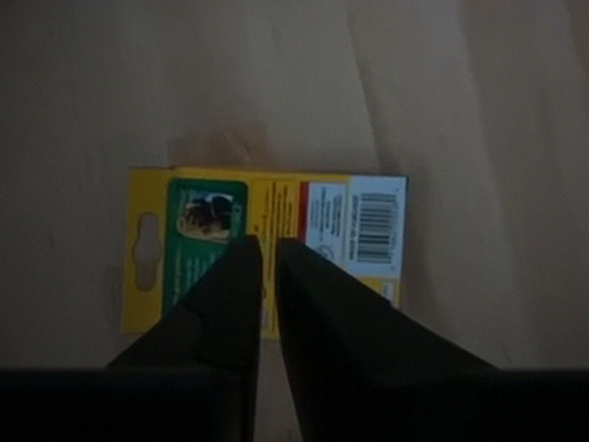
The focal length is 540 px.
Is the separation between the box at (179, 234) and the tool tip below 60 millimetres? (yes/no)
no

